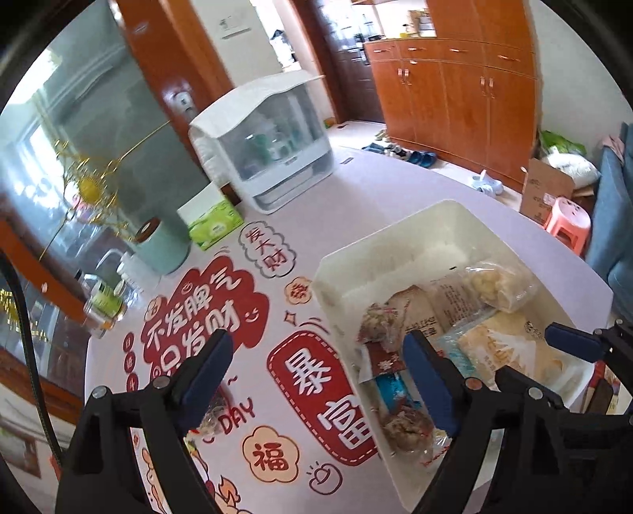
Q: Compare the depth of the spot at pixel (174, 145) and the red-printed nut packet @ (408, 427). Which is farther? Reply in plain English.
A: The spot at pixel (174, 145) is more distant.
Q: Compare the depth of the spot at pixel (250, 276) and the green tissue pack @ (214, 225). Which is farther? Reply in plain English.
A: The green tissue pack @ (214, 225) is more distant.
Q: Compare the depth of the spot at pixel (408, 292) and the white covered rack @ (269, 142). Which is farther? Reply in plain English.
A: The white covered rack @ (269, 142) is more distant.
Q: Compare the depth of the spot at pixel (230, 429) and the mint canister @ (162, 249). Which is farther? Reply in plain English.
A: The mint canister @ (162, 249) is more distant.
Q: Compare the depth of the spot at pixel (218, 79) and the spot at pixel (359, 98). Which is farther? Reply in plain English.
A: The spot at pixel (359, 98) is more distant.
Q: Judging from the image, how far is the green tissue pack @ (214, 225) from the white covered rack @ (269, 142) in inches? Reply in plain English.
A: 9.3 inches
